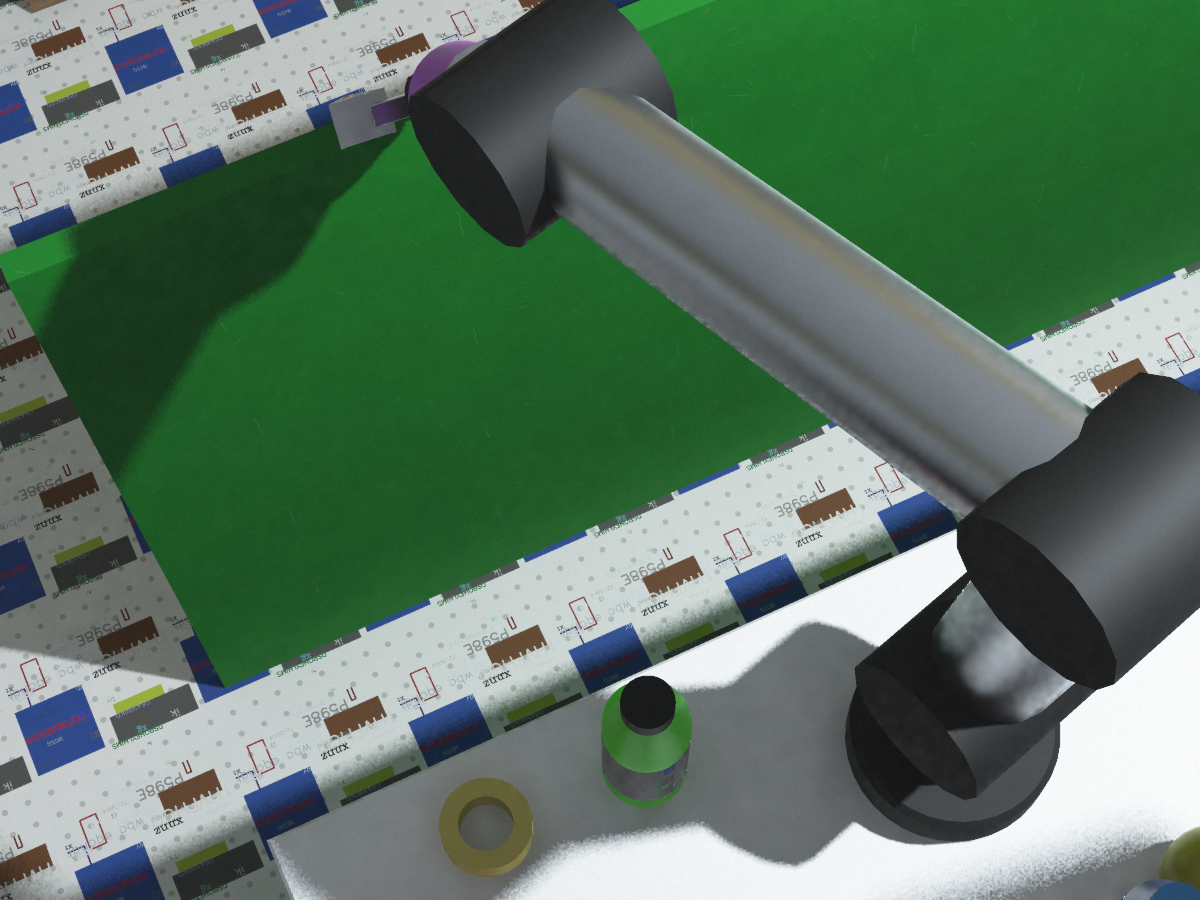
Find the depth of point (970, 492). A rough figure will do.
95 cm

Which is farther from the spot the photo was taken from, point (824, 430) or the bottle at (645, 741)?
point (824, 430)

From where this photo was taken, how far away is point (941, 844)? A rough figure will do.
129 cm

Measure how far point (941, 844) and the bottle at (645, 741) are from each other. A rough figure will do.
21 cm

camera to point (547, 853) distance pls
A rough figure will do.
129 cm

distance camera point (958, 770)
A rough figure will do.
116 cm

